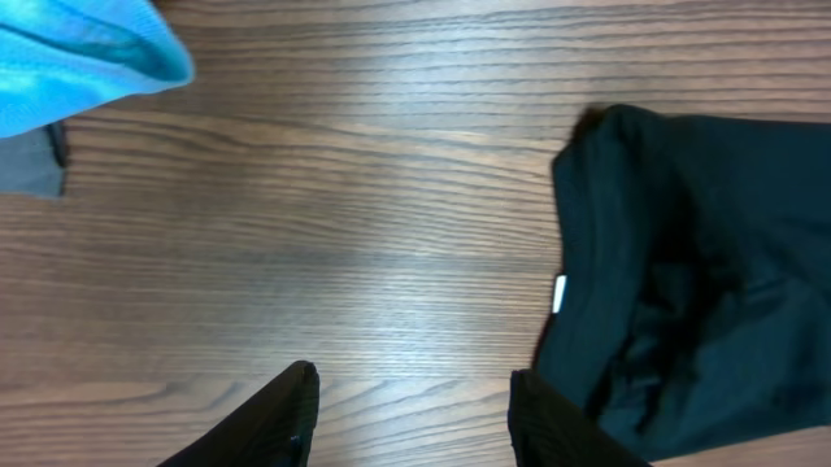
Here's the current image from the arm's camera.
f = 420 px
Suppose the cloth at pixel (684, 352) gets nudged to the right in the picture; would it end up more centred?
no
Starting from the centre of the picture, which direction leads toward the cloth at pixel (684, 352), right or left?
right
